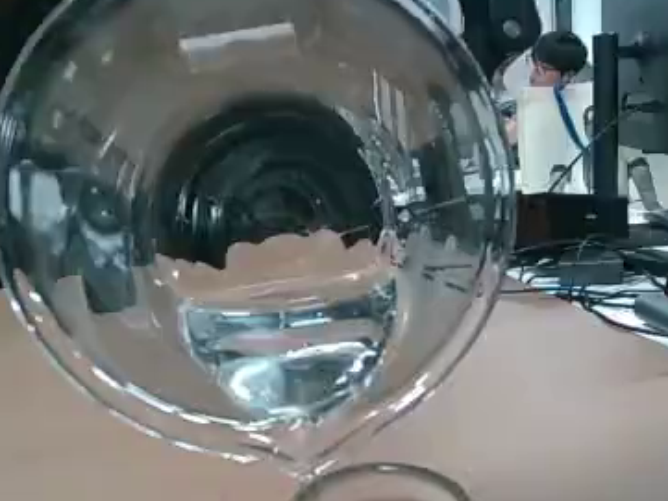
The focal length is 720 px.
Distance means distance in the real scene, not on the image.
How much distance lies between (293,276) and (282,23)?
0.06 meters

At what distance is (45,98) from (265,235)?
57mm

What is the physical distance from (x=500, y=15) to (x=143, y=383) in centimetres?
12.8

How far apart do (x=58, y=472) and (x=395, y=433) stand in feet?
0.79

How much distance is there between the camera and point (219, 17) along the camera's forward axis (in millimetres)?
175

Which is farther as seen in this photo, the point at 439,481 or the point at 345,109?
the point at 345,109

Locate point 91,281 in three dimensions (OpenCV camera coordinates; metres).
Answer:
(-0.056, 0.008, 0.176)

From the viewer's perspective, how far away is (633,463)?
43.2 centimetres

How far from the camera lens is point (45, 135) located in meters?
0.17

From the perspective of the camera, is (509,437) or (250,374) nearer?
(250,374)

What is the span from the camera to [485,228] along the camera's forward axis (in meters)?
0.17

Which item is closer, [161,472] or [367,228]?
[367,228]

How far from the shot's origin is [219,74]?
181mm

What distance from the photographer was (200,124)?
0.605 ft

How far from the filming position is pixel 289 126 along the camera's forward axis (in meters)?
0.18

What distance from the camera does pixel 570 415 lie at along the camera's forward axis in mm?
516

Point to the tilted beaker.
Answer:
[250, 207]

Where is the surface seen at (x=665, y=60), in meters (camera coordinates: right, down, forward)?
(0.503, -0.291, 1.052)
